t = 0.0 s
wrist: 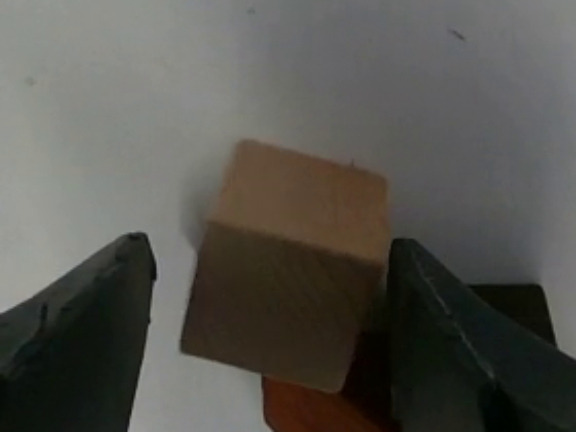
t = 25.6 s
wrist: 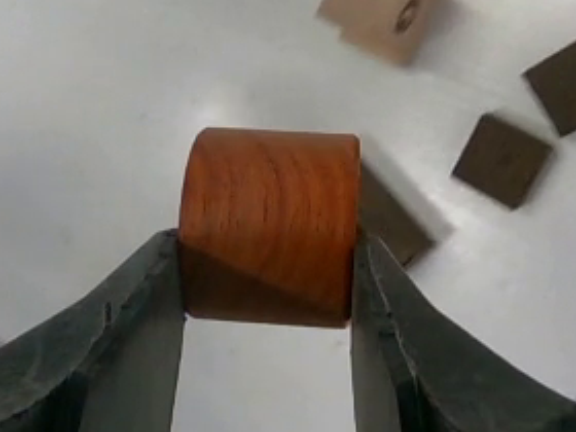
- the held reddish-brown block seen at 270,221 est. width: 3.2 centimetres
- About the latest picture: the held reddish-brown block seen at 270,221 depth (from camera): 14.0 centimetres
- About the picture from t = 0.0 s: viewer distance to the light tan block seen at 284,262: 13.2 centimetres
